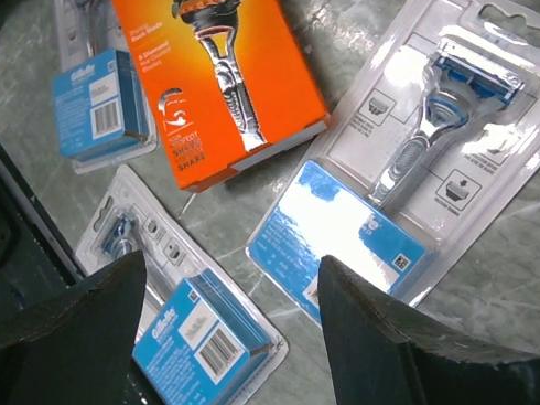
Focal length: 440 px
Question: If the arm swaps the places of the orange pack at pixel (234, 96) and the blue pack at pixel (99, 109), which way does the blue pack at pixel (99, 109) travel in the image, right or left? Return JSON.
Answer: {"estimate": "right"}

Question: Seen by the camera, which item is not farther left, the orange pack at pixel (234, 96) or the blue pack at pixel (99, 109)? Return JSON.
Answer: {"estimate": "the orange pack"}

